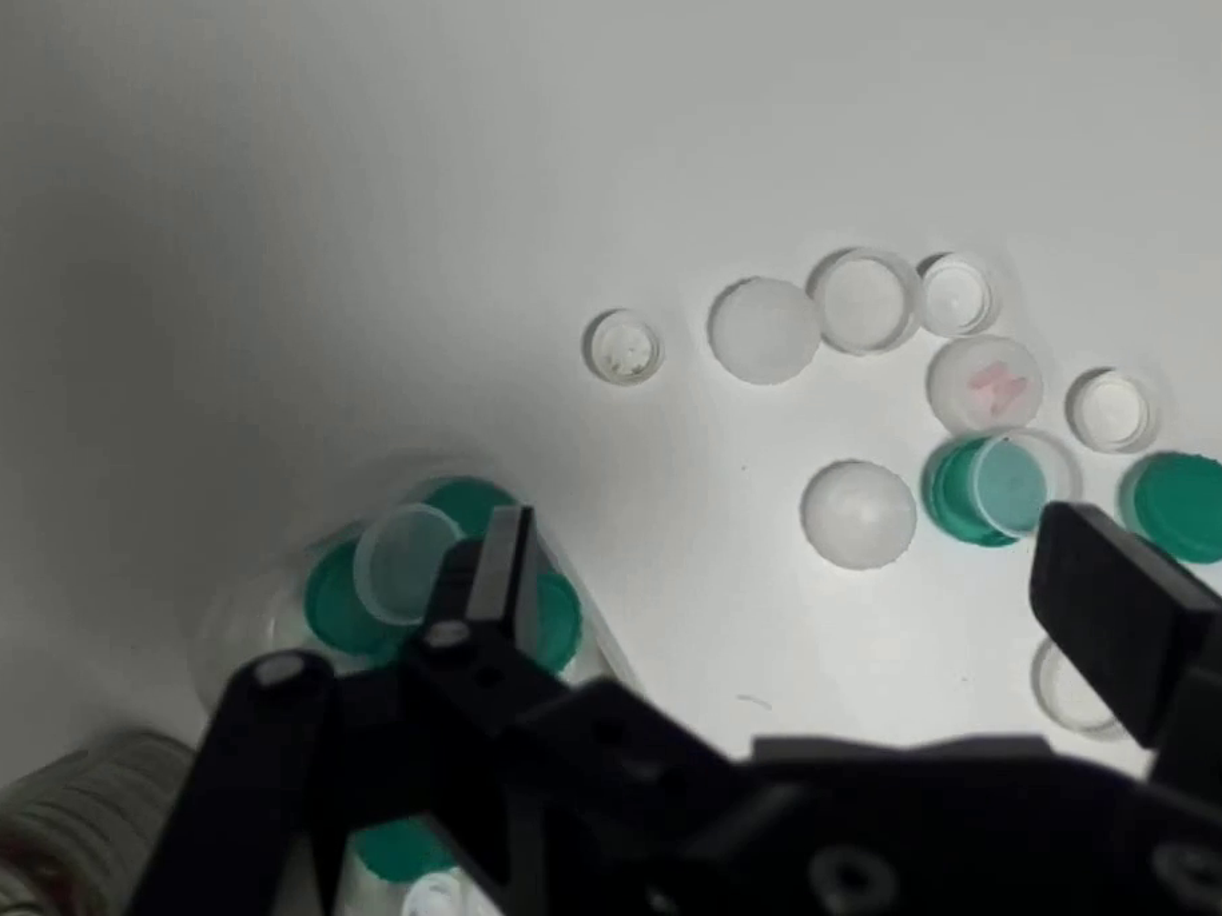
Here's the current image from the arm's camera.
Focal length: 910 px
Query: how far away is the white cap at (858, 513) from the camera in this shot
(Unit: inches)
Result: 13
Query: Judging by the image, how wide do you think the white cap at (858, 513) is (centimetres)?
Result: 4
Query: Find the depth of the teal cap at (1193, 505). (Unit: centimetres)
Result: 34
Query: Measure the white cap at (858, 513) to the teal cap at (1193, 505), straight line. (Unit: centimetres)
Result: 13
